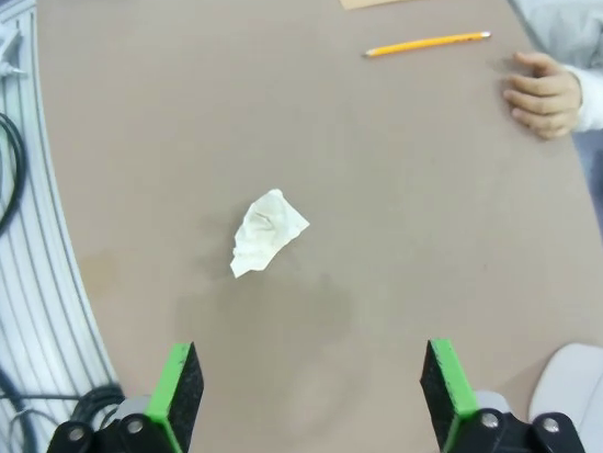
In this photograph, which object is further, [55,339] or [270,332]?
[55,339]

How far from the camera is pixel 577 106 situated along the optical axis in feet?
1.273

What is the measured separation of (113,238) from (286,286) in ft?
0.560

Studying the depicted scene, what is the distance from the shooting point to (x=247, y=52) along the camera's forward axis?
1.250 ft

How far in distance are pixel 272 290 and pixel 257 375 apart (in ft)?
0.272

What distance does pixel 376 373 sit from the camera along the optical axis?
370 mm

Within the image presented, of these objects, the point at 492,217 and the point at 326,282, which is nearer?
the point at 326,282

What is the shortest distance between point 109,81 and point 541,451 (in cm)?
43.6

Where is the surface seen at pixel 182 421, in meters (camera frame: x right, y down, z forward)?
(-0.036, 0.058, 0.106)

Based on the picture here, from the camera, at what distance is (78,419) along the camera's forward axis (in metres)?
0.442

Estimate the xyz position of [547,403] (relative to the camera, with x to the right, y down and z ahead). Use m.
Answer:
(0.279, 0.200, 0.361)

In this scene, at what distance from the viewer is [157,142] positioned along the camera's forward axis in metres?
0.361

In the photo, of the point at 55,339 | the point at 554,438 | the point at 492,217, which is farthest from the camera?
the point at 55,339

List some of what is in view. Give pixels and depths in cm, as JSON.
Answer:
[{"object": "small crumpled white scrap", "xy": [265, 233], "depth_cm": 35.3}, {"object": "yellow pencil", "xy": [428, 43], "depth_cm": 40.4}]

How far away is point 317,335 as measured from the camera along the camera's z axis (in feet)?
1.199

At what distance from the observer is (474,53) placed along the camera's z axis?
419 millimetres

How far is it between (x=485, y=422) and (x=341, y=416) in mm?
308

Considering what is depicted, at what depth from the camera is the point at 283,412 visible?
0.354 m
